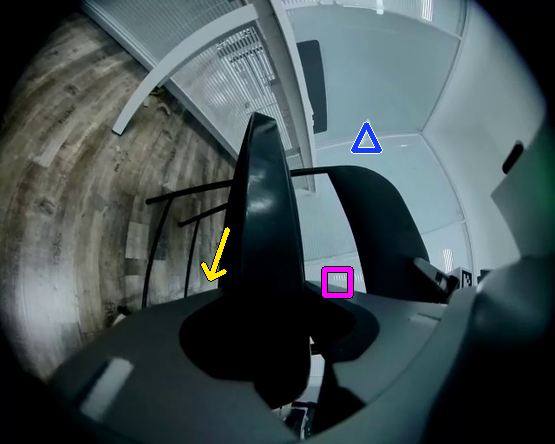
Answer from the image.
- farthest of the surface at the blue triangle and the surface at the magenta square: surface at the blue triangle
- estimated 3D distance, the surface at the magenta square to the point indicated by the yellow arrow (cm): 96.5
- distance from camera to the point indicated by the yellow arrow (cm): 72.1
